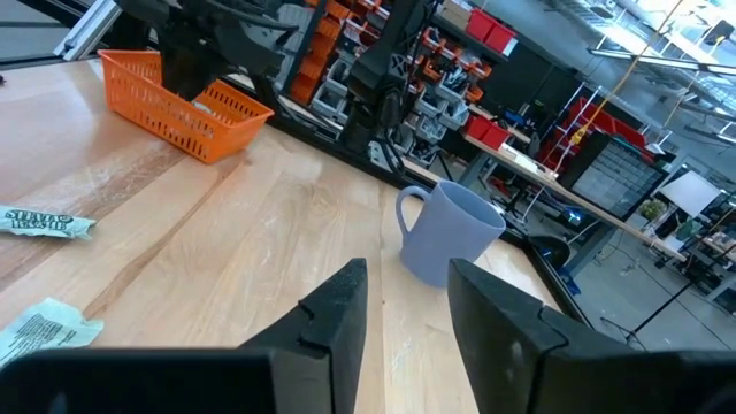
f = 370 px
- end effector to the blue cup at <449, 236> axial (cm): 26
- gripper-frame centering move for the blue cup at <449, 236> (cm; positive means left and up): (-7, -11)
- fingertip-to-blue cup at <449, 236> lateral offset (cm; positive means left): -7
